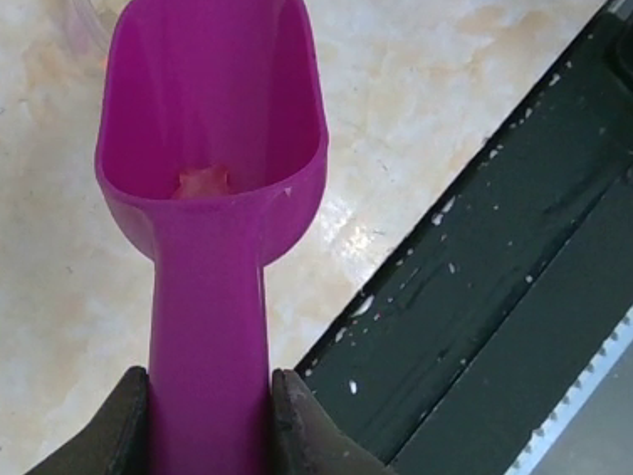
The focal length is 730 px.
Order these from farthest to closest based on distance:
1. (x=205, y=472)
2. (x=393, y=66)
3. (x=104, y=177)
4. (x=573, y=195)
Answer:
(x=573, y=195)
(x=393, y=66)
(x=104, y=177)
(x=205, y=472)

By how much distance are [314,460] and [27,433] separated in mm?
243

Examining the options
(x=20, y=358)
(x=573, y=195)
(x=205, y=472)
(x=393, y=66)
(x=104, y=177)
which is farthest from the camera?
(x=573, y=195)

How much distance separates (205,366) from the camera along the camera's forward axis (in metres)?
0.13

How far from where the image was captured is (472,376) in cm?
37.4

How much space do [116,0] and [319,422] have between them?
0.26 metres

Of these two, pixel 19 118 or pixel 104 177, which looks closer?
pixel 104 177

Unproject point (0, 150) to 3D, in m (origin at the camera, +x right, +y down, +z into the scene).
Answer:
(-0.137, -0.038, 0.301)

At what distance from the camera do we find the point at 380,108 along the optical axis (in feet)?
1.21

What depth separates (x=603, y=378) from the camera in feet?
1.32

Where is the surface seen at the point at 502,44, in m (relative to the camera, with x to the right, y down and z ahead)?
(0.092, -0.097, 0.395)

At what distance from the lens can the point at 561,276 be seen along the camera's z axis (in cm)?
39.5

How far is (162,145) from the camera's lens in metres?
0.21

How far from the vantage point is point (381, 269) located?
14.57 inches

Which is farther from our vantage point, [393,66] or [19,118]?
[393,66]

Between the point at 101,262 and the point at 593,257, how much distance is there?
0.835 ft

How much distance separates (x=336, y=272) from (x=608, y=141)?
16.7cm

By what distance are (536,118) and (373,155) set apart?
3.67 inches

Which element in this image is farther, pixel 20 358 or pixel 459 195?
pixel 459 195

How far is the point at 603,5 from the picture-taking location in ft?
1.39

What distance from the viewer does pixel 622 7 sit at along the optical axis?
0.42 m

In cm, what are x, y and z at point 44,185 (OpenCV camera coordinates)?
(-11.9, -2.3, 30.7)
